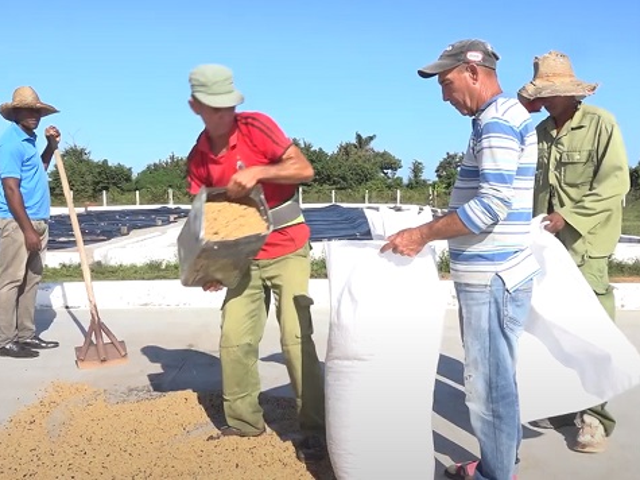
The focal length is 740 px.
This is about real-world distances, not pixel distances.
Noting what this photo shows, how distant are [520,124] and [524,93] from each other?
1036 mm

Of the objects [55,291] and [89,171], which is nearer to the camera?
[55,291]

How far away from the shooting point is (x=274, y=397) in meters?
4.20

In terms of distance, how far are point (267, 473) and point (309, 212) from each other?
17169 mm

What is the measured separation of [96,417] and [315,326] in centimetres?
257

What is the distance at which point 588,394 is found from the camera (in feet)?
10.3

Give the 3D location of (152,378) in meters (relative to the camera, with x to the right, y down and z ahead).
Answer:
(-1.06, 0.88, 4.67)

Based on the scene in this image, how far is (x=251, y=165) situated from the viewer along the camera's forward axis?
3214 millimetres

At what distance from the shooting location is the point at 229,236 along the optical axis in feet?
9.51

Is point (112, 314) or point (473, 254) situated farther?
point (112, 314)

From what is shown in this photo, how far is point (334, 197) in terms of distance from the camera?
3077 centimetres

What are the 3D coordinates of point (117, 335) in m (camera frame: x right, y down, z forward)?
(-1.61, 0.76, 5.87)

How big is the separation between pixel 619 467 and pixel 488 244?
1.35 m

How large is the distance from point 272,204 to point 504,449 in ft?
4.62

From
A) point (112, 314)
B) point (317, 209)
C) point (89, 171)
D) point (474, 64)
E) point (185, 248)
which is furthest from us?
point (89, 171)

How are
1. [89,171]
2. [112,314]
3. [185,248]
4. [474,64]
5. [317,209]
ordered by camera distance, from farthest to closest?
[89,171]
[317,209]
[112,314]
[185,248]
[474,64]

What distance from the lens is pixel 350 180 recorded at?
39223mm

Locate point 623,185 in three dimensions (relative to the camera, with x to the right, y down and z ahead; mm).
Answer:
(1456, -262, 3537)

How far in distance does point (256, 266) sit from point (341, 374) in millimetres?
811

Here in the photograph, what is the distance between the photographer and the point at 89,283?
524 centimetres

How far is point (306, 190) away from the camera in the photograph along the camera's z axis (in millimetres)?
35373

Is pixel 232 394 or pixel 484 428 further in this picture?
pixel 232 394

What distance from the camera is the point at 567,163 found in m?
3.60
